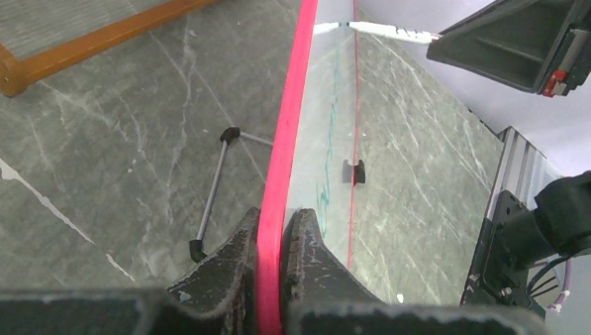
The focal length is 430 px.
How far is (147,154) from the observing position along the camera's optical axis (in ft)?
1.305

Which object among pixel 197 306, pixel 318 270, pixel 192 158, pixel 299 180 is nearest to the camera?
pixel 197 306

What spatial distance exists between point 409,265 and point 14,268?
381 millimetres

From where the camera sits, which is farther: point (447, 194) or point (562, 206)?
point (447, 194)

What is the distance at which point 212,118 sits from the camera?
456 mm

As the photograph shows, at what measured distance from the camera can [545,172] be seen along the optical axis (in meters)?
0.767

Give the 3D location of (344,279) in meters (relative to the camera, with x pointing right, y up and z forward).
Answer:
(0.010, -0.022, 0.084)

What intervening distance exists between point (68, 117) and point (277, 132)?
32.2 cm

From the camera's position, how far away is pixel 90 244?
13.16 inches

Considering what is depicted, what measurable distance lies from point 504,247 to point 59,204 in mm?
525

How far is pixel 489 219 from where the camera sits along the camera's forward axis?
0.603m

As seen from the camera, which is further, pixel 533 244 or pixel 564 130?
pixel 564 130

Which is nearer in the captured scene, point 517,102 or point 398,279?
point 398,279

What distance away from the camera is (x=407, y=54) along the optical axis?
743mm

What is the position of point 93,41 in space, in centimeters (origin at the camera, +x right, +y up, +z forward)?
(-19.7, 12.3, 41.5)

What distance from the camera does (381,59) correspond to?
690mm

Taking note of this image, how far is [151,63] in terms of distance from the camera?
1.483 ft

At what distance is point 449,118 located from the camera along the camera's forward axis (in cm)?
70.1

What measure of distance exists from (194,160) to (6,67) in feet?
0.560

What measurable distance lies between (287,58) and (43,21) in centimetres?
28.3

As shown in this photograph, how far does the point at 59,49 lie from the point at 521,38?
1.261 feet

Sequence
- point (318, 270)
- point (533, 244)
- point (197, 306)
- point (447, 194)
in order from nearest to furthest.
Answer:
point (197, 306) < point (318, 270) < point (533, 244) < point (447, 194)

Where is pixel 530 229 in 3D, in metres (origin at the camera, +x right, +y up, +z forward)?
(0.297, -0.078, 0.535)
